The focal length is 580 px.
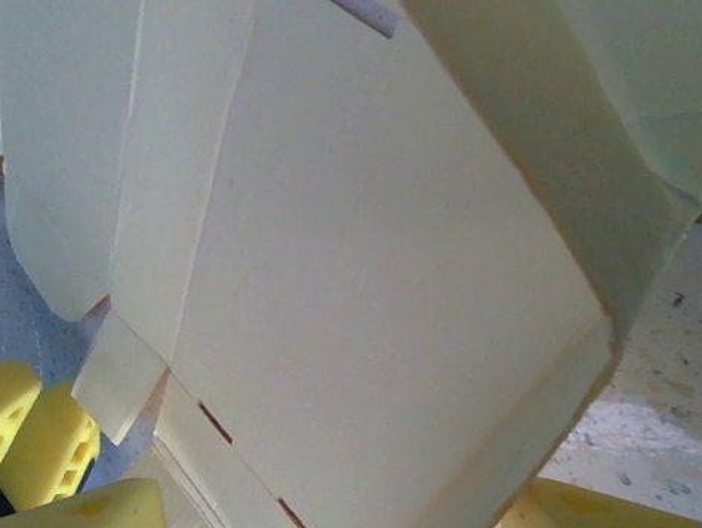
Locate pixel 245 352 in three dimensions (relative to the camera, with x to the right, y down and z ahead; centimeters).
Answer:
(-3.3, 2.7, 17.7)

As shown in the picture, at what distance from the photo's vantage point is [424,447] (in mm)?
137

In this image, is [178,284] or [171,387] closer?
[178,284]

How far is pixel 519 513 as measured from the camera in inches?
3.39

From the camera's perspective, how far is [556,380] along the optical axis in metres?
0.110

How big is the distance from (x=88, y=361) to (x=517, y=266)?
189mm

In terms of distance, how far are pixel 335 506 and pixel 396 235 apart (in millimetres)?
89

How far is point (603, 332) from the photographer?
0.101 metres

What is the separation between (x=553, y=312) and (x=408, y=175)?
0.128ft

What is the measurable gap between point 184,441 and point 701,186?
19.5cm

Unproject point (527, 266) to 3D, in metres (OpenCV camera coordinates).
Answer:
(0.032, 0.001, 0.108)

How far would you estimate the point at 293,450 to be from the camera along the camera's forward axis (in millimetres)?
174

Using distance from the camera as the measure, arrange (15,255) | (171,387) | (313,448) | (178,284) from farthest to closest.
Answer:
(15,255), (171,387), (178,284), (313,448)

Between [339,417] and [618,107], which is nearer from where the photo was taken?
[618,107]

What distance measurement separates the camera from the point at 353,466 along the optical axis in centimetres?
15.7

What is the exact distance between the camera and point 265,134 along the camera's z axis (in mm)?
145

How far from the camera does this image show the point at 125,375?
224mm

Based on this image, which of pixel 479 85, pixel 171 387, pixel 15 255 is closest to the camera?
pixel 479 85

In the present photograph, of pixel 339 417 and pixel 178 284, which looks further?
pixel 178 284

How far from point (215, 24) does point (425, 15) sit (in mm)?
62

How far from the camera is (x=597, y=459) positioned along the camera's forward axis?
0.110m

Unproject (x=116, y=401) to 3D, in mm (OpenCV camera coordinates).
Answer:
(-94, 55, 224)

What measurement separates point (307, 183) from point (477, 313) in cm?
5.1
